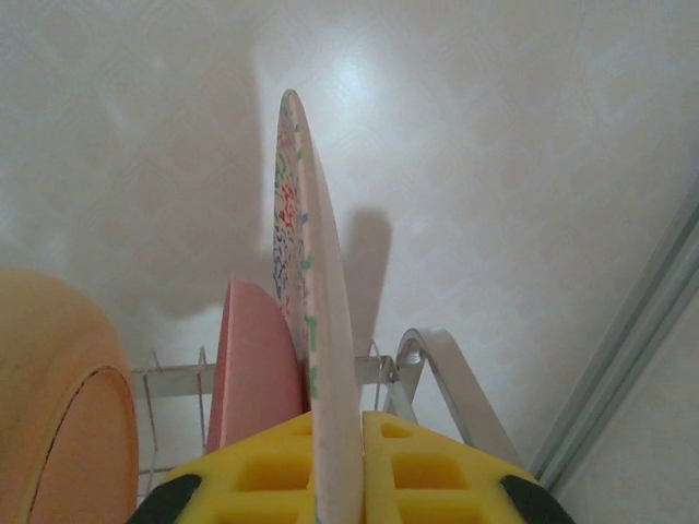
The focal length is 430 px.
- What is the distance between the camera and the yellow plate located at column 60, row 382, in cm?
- 13.9 cm
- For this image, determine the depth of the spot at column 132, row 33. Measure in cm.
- 26.1 cm
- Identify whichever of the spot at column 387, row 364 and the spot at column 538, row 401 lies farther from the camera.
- The spot at column 538, row 401
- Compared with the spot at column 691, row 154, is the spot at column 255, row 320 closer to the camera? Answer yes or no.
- Yes
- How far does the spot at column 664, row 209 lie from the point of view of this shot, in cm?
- 38.7 cm
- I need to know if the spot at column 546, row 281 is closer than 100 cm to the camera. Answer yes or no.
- Yes
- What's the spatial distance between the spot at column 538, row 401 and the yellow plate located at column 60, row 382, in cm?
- 52.9 cm
